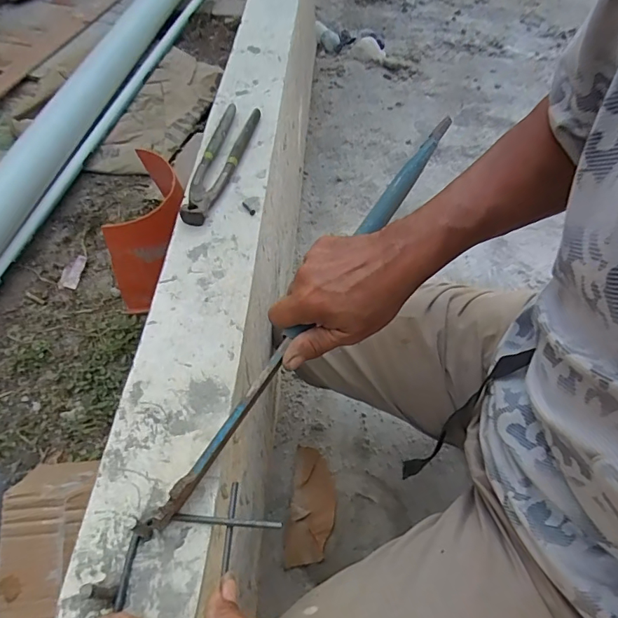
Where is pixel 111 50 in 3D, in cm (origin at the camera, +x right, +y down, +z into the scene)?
(-49.1, -64.2, 113.6)

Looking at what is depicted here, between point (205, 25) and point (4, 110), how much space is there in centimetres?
60.4

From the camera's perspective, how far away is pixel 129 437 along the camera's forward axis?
0.383 metres

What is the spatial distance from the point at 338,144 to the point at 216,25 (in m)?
0.512

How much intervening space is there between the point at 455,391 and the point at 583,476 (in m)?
0.218

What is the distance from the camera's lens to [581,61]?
0.326m

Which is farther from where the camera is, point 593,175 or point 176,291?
point 176,291

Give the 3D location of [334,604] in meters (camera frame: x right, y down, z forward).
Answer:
(0.025, 0.283, 0.440)

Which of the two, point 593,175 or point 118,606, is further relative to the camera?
point 118,606

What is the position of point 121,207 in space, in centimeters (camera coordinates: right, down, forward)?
(-39.1, -21.1, 95.5)

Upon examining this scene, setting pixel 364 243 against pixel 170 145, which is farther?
pixel 170 145

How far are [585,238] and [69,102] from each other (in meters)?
1.166

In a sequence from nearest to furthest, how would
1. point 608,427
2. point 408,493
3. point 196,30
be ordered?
point 608,427, point 408,493, point 196,30

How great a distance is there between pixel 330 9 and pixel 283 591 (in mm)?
2088

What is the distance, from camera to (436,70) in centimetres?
154.6

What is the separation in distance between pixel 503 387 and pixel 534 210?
166mm

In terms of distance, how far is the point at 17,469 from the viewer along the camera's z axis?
2.197 feet

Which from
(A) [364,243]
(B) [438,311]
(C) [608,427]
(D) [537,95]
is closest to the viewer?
(C) [608,427]

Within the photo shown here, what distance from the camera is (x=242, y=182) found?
0.569 meters

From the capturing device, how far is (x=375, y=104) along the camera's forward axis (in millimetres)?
1422

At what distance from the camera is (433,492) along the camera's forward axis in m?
0.738

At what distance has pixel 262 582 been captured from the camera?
2.107 ft

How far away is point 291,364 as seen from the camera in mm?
392
